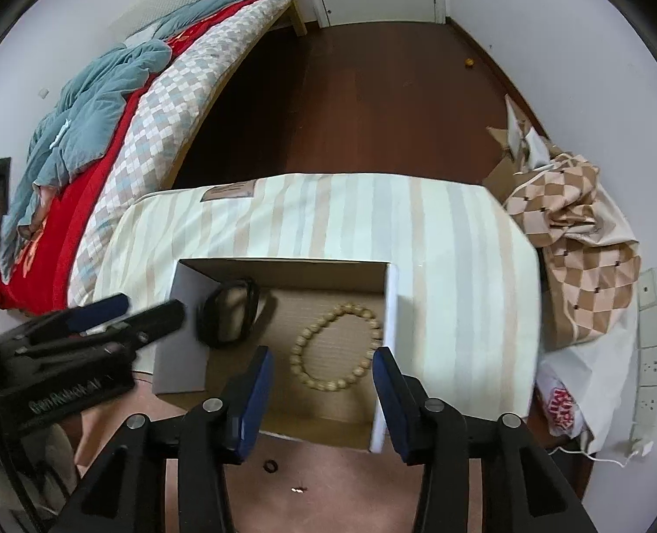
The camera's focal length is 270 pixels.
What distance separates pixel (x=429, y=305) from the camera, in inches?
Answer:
Roughly 8.6in.
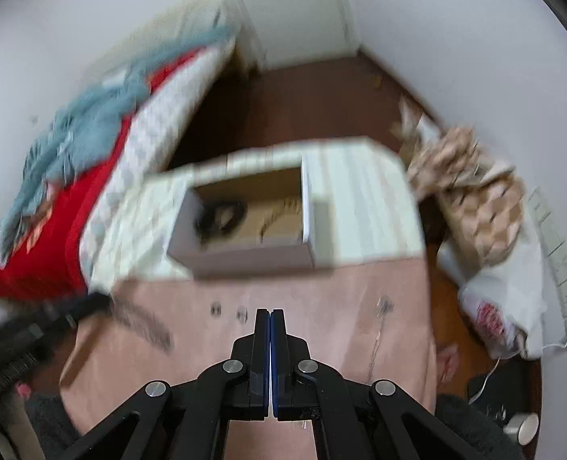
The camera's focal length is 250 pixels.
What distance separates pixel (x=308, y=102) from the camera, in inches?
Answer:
Roughly 55.2in.
